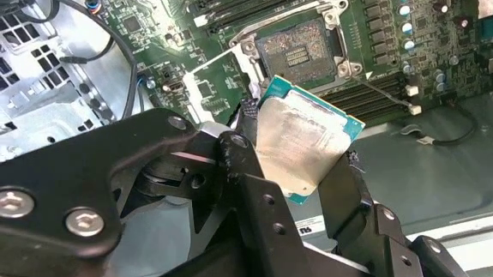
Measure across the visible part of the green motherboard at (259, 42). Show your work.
True size: about 30.0 cm
Edges: (129, 42), (480, 42)
Size in the image = 480 - 129 = 351 px
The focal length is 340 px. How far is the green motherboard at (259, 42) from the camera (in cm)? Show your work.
Depth = focal length * true size / size in the image = 340 * 30.0 / 351 = 29.1 cm
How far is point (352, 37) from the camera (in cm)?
28.5
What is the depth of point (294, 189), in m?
0.161
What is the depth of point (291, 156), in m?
0.149
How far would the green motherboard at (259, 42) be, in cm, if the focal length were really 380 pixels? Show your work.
Depth = focal length * true size / size in the image = 380 * 30.0 / 351 = 32.5 cm
